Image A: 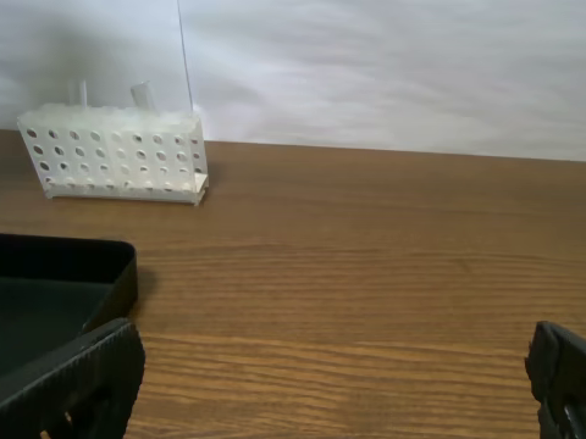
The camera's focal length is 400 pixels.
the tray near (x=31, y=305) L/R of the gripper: Left
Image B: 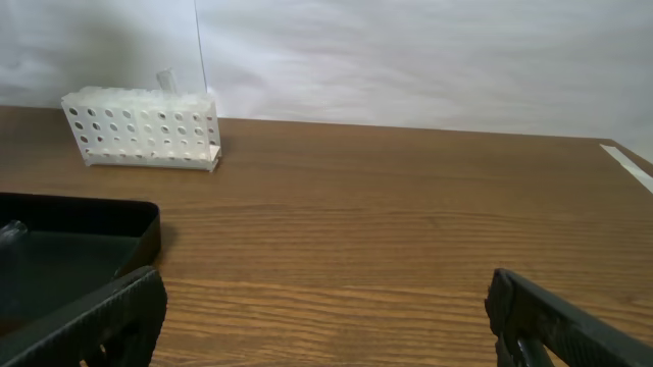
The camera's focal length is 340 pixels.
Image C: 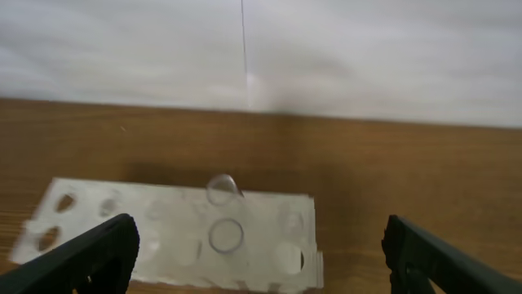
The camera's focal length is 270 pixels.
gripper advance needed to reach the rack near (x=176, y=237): 4 centimeters
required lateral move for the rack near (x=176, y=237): Left
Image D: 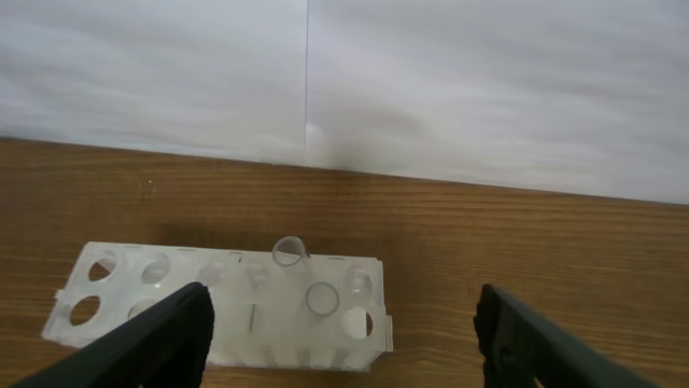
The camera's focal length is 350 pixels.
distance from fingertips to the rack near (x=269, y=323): 11 centimeters
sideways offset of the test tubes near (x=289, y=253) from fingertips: 4 centimeters to the left
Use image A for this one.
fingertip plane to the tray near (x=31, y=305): 17 centimeters
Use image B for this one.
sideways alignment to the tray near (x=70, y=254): 25 centimeters to the left
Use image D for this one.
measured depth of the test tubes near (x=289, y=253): 22 centimeters
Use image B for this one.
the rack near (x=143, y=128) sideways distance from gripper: 24 centimeters to the left
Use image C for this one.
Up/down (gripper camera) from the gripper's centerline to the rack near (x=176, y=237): Down
